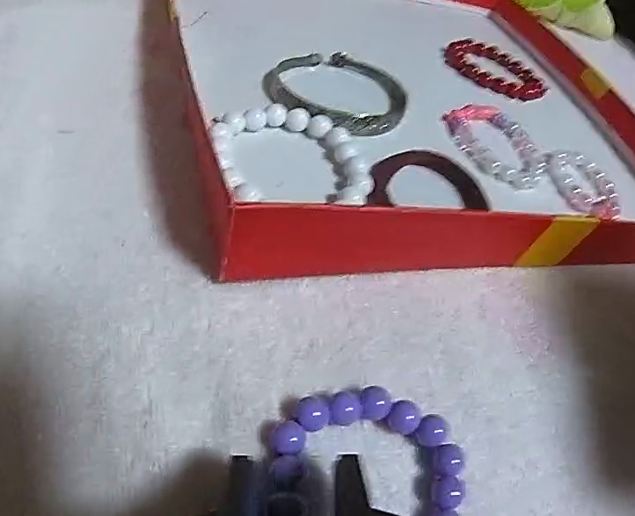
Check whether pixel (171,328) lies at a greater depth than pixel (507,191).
Nope.
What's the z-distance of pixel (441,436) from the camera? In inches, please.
Roughly 5.6 inches from the viewpoint.
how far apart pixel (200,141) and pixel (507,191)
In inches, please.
I get 5.2 inches.
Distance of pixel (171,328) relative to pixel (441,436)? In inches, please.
It comes to 3.3 inches.
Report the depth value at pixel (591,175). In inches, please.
10.3 inches, roughly.
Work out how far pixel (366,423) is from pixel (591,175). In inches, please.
Best guess: 7.9 inches.
